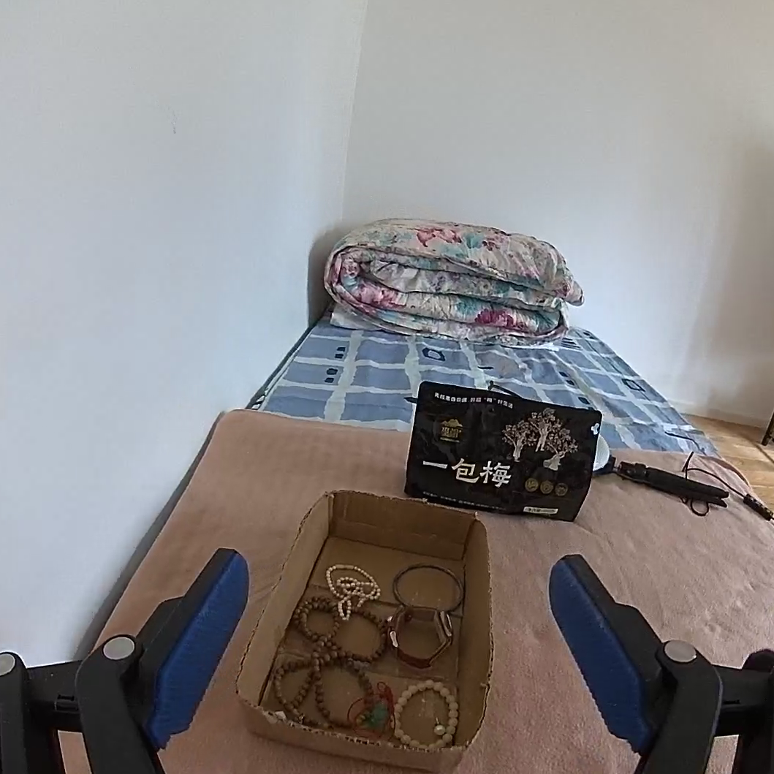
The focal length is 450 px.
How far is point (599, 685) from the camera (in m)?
0.079
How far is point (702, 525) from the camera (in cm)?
56.3
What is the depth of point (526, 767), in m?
0.269
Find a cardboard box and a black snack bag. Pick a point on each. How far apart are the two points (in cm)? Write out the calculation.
Cardboard box: pixel (382, 535), depth ≈ 47.2 cm
Black snack bag: pixel (503, 452), depth ≈ 53.9 cm
Difference across the image ≈ 16.8 cm
Depth difference = 53.9 − 47.2 = 6.7 cm
Distance = √(difference across the image² + depth difference²) = √(16.8² + 6.7²) = 18.1 cm
